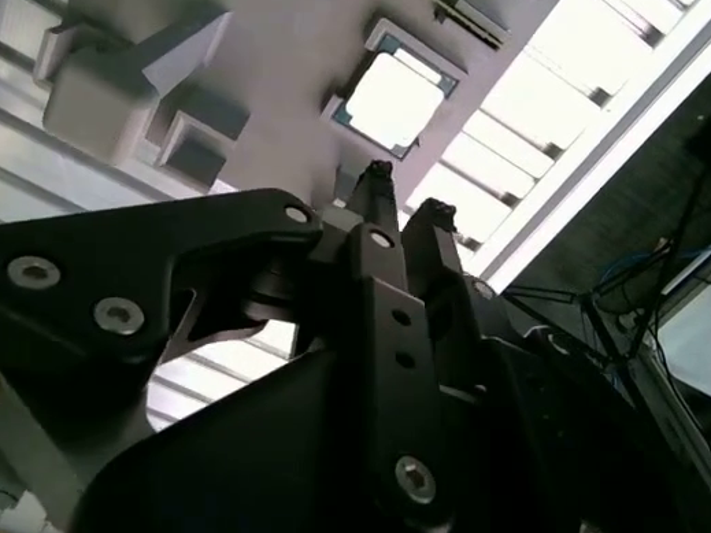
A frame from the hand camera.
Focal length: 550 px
pixel of the grey fixture: (265, 7)
which nearer point (77, 133) or point (293, 73): Point (77, 133).
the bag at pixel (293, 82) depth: Not found.
point (637, 139) depth (from camera): 32.2 cm.
